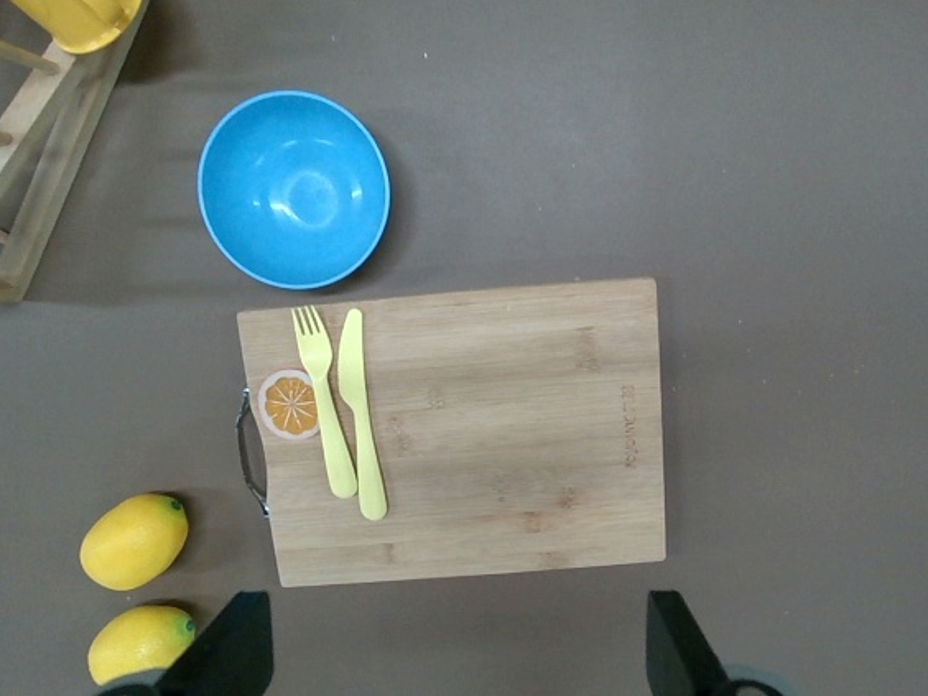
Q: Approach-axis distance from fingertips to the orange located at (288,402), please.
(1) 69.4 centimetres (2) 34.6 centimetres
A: (2)
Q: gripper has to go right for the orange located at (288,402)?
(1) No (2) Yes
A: (1)
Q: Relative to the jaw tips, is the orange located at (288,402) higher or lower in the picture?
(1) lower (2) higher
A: (2)
